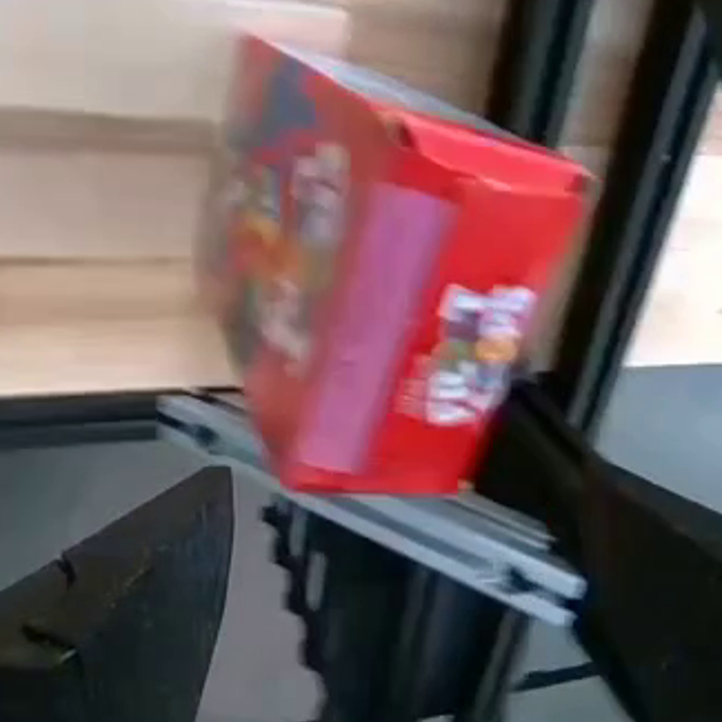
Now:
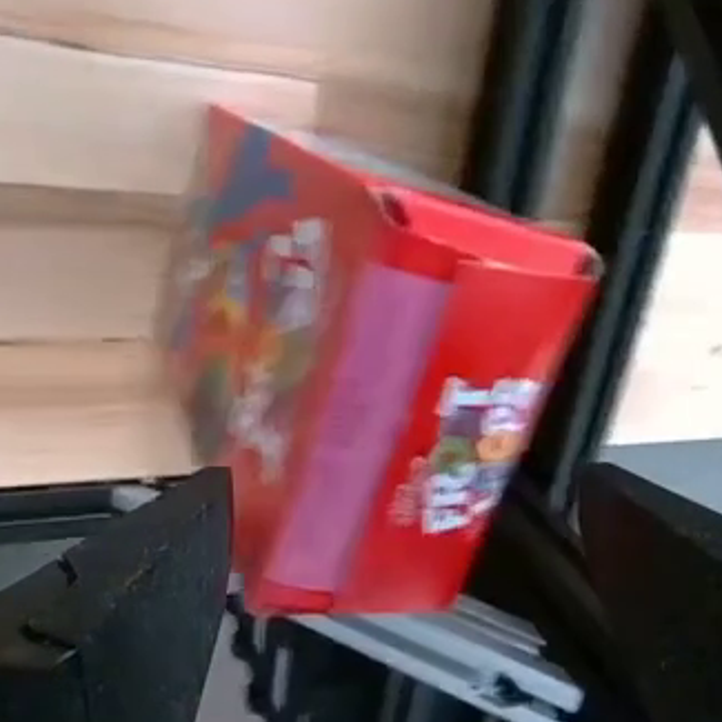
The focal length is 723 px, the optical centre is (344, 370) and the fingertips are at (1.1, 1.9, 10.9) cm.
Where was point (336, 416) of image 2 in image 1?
[351, 321]
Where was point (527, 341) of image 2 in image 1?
[524, 253]
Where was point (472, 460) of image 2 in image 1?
[472, 360]
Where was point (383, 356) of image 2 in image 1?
[393, 268]
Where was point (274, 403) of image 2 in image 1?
[299, 311]
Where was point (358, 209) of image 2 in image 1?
[371, 135]
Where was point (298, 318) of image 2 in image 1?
[321, 235]
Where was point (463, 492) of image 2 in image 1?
[464, 387]
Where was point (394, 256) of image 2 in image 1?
[404, 177]
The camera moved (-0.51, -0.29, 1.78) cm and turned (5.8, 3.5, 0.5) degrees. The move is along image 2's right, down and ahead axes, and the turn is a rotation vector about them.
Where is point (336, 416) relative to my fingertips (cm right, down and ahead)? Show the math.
Match in image 1: (351, 321)
Lens distortion: small
Corrected for the turn = (351, 321) rotated by (-5.8, -3.5, -0.5) degrees = (307, 394)
Parallax in x = 307 - 336 = -29 px
Pixels from centre = 307 - 344 = -37 px
Depth = (focal length * move right - pixels from centre * move ahead) / parallax = (723 * (-0.51) - (-37) * 1.78) / (-29) = (-368.73 - (-65.86)) / (-29) = -302.87 / (-29) = 10.4 cm
Right of the camera = (x - centre x) * depth / focal length = (336 - 344) * 10.4 / 723 = -0.1 cm
Down from the camera = (y - centre y) * depth / focal length = (416 - 370) * 10.4 / 723 = 0.7 cm
From the fingertips = (right, down, depth) - fingertips = (-0.1, 0.7, 10.4) - (1.1, 1.9, 10.9) = (-1.2, -1.2, -0.5) cm
Would closing now pinch that exact spot? maybe
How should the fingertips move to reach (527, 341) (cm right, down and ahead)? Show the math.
Match in image 1: (524, 253)
Lens distortion: small
Corrected for the turn = (524, 253) rotated by (-5.8, -3.5, -0.5) degrees = (475, 327)
Parallax in x = 475 - 527 = -52 px
Pixels from centre = 475 - 344 = 131 px
Depth = (focal length * move right - pixels from centre * move ahead) / parallax = (723 * (-0.51) - 131 * 1.78) / (-52) = (-368.73 - 233.18) / (-52) = -601.91 / (-52) = 11.6 cm
Right of the camera = (x - centre x) * depth / focal length = (527 - 344) * 11.6 / 723 = 2.9 cm
Down from the camera = (y - centre y) * depth / focal length = (341 - 370) * 11.6 / 723 = -0.5 cm
From the fingertips = (right, down, depth) - fingertips = (2.9, -0.5, 11.6) - (1.1, 1.9, 10.9) = (1.8, -2.4, 0.7) cm
Would closing now pinch that exact spot? no
